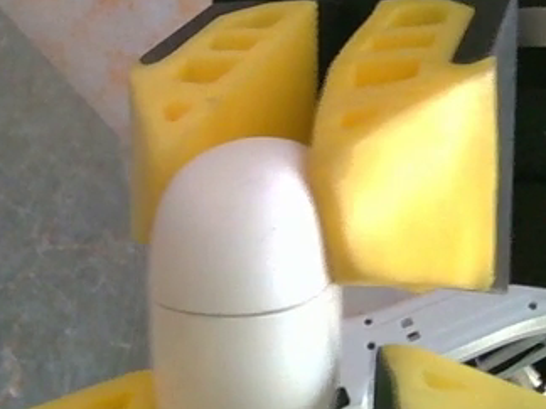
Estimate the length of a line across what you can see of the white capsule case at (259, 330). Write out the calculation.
Physical size ≈ 2.3 cm
Edge pixels: (152, 335), (339, 328)
Size in pixels = √((339 − 152)² + (335 − 328)²) = 187 px
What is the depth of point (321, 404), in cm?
7.8
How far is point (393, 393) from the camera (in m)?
0.076
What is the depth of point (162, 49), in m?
0.124
